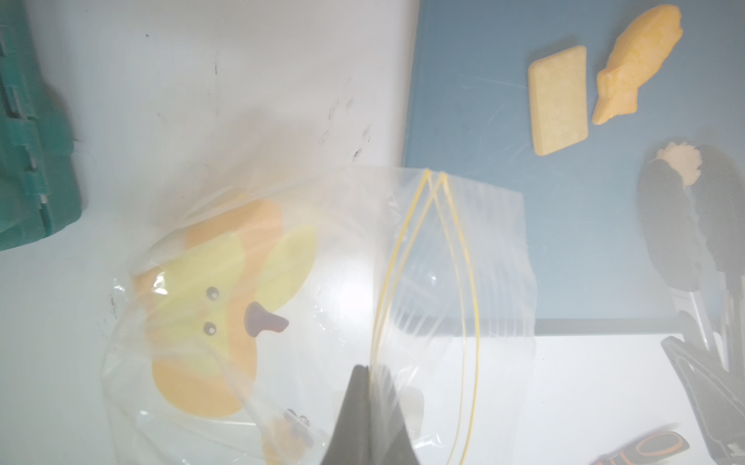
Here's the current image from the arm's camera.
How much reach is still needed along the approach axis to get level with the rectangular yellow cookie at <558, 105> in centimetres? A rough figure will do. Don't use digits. Twelve centimetres.
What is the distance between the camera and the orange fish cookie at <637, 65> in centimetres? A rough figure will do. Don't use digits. Sixteen centimetres.
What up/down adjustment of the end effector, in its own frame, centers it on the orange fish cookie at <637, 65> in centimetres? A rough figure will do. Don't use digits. Up: ten centimetres.
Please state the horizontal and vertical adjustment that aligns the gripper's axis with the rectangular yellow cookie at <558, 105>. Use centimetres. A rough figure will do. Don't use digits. Right: twelve centimetres; up: eight centimetres.
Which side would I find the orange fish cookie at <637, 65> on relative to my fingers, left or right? Right.
